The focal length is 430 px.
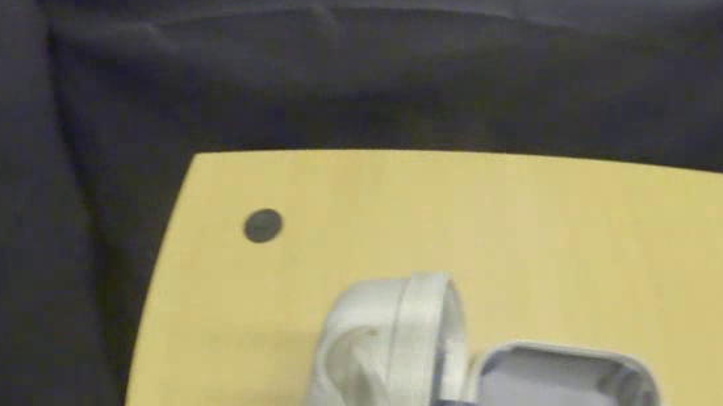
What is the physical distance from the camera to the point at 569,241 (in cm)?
56.9

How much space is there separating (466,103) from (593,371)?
0.62m

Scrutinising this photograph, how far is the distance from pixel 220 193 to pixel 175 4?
0.45 metres

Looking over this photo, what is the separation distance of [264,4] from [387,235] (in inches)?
20.92

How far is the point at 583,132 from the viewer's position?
807 mm

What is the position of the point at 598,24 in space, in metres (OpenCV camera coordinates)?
(0.426, -0.391, 0.617)

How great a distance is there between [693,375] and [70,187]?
4.268ft

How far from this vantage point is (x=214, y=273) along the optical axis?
564mm

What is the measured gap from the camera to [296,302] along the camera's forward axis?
1.734ft

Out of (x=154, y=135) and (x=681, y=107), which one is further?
(x=154, y=135)

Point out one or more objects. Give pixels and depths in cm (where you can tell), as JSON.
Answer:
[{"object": "table", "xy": [521, 212], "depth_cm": 60.8}, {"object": "suitcase lid", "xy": [402, 342]}]

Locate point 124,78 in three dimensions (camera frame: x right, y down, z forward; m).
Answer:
(-0.541, -0.334, 0.804)

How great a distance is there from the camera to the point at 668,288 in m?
0.50

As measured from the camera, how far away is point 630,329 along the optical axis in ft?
1.53

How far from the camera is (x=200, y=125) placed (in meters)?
0.91

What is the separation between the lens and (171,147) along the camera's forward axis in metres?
0.96

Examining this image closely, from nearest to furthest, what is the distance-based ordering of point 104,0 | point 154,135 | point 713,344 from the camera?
1. point 713,344
2. point 104,0
3. point 154,135

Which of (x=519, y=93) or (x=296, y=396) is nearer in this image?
(x=296, y=396)
